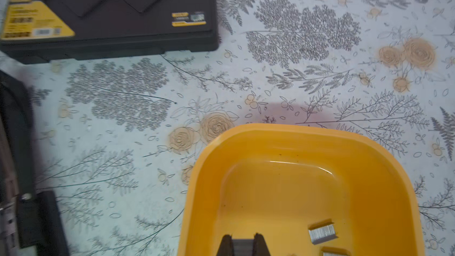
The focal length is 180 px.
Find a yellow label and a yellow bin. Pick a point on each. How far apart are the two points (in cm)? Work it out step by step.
Yellow label: pixel (32, 22), depth: about 20.8 cm
Yellow bin: pixel (278, 178), depth: about 19.2 cm
Difference across the image: about 32.4 cm
Depth difference = 20.8 - 19.2 = 1.6 cm
Straight-line distance = sqrt(difference across the image^2 + depth difference^2) = sqrt(32.4^2 + 1.6^2) = 32.4 cm
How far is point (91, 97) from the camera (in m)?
0.215
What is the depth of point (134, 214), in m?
0.186
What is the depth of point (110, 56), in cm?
22.3
